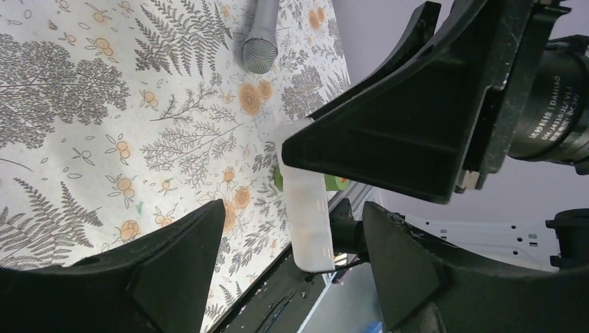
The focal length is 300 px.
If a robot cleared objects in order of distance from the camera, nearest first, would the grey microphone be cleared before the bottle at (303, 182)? No
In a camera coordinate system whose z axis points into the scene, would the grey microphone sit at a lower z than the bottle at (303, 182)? No
